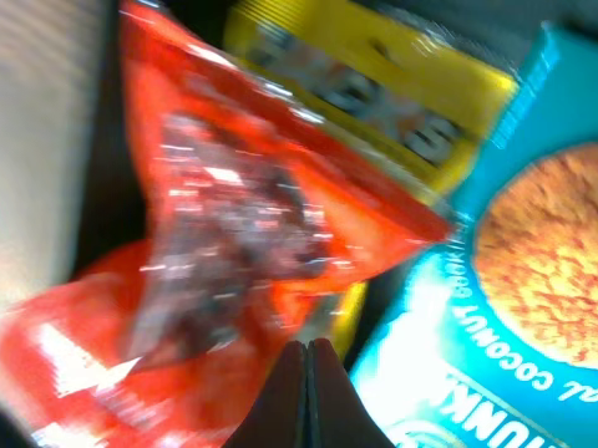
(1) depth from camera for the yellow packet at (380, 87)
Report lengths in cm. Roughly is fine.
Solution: 15
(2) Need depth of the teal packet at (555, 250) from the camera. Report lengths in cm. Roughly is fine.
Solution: 10
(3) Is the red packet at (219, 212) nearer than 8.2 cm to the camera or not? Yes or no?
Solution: no
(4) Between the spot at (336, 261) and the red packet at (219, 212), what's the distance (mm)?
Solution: 38
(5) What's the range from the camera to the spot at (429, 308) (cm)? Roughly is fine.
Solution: 12
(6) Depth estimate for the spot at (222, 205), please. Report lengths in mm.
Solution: 122
